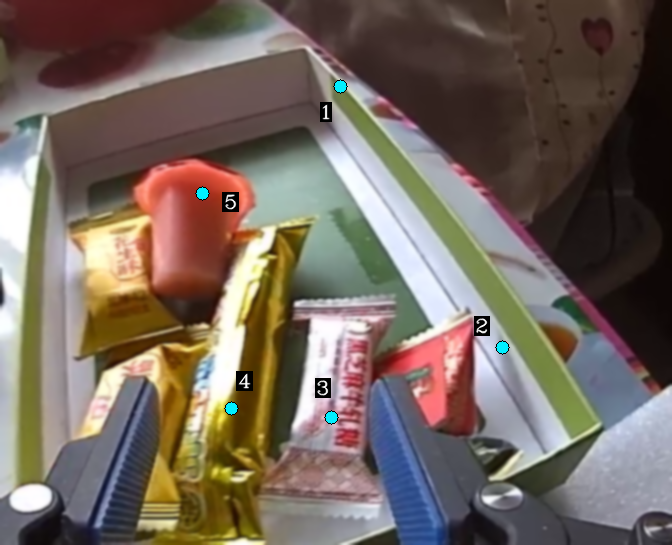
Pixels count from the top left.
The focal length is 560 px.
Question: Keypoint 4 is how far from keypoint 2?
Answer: About 3.3 in apart.

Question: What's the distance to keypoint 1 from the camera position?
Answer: 9.8 in from the camera.

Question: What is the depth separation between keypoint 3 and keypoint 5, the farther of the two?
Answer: 1.9 in behind.

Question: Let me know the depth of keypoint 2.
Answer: Depth: 6.7 in.

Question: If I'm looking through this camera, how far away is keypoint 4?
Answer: Its depth is about 5.9 in.

